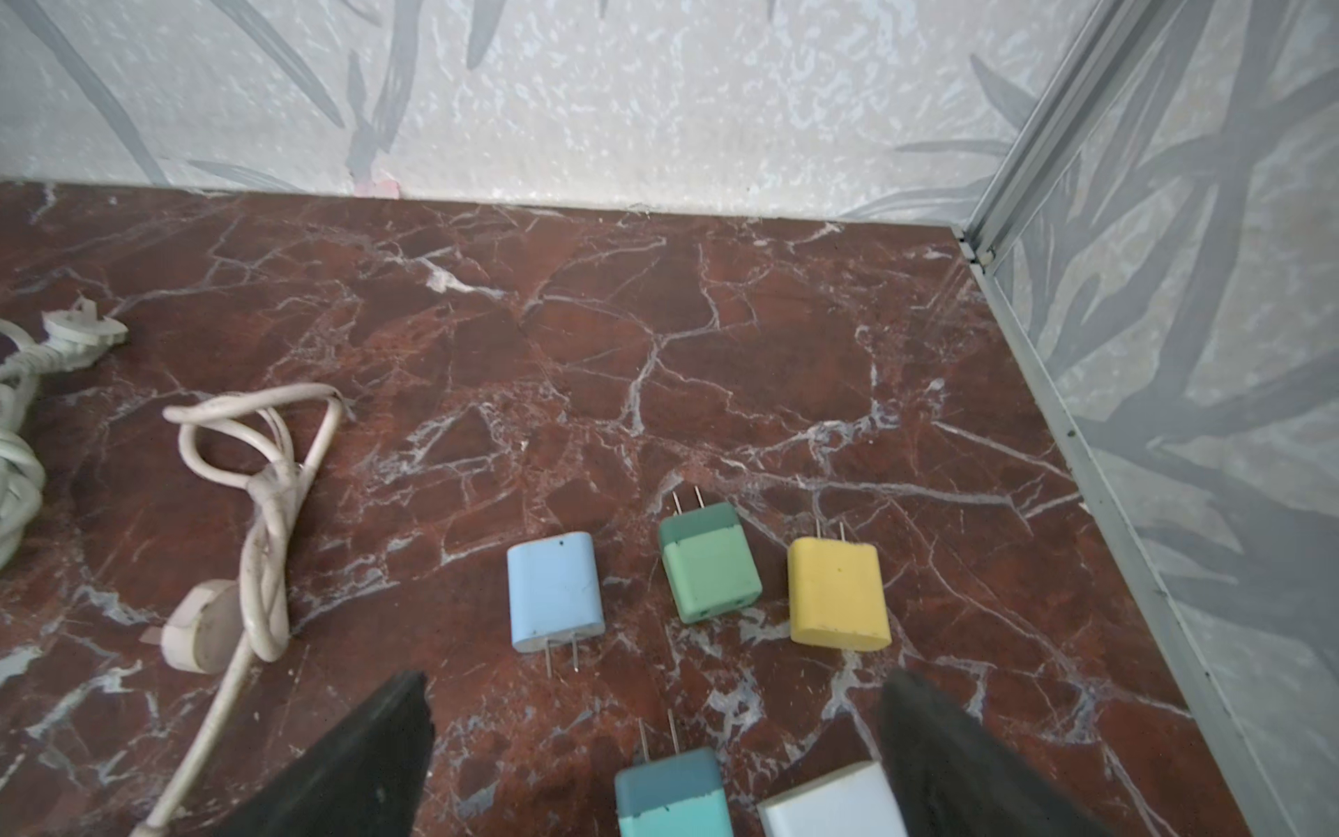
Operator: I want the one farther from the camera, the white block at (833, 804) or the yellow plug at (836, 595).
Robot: The yellow plug.
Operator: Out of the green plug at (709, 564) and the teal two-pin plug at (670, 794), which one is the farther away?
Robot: The green plug.
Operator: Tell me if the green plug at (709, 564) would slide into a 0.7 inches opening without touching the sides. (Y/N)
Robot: N.
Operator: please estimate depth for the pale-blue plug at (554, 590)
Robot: Approximately 8.7 inches.
